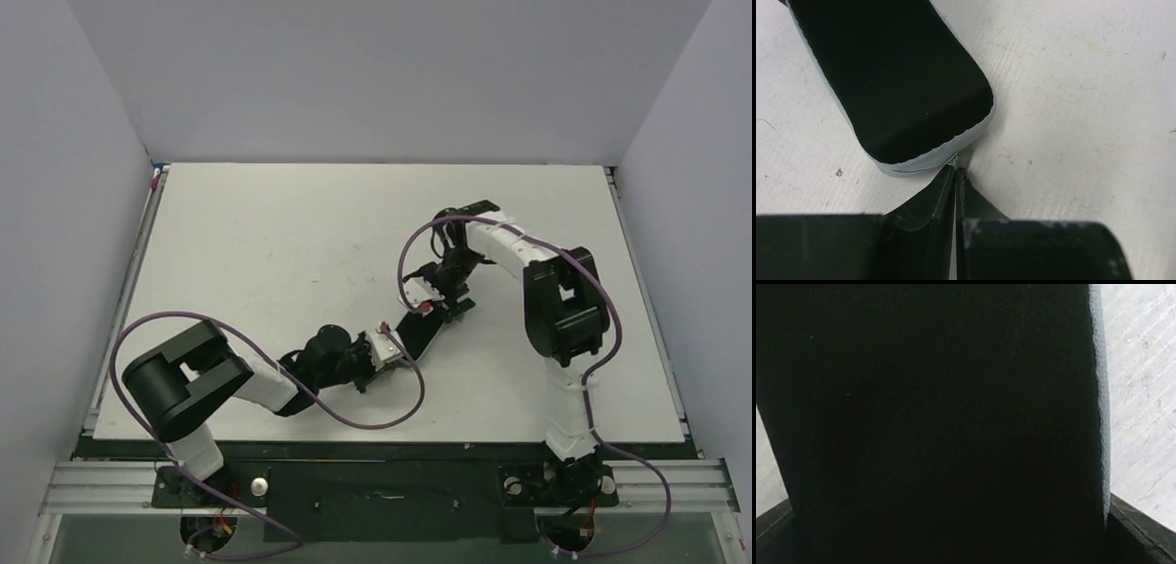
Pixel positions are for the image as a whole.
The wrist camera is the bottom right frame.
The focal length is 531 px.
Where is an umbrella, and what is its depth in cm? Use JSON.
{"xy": [941, 389], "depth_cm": 10.3}
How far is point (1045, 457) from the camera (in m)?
0.11
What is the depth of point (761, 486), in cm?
16.0
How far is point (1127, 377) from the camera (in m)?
0.16
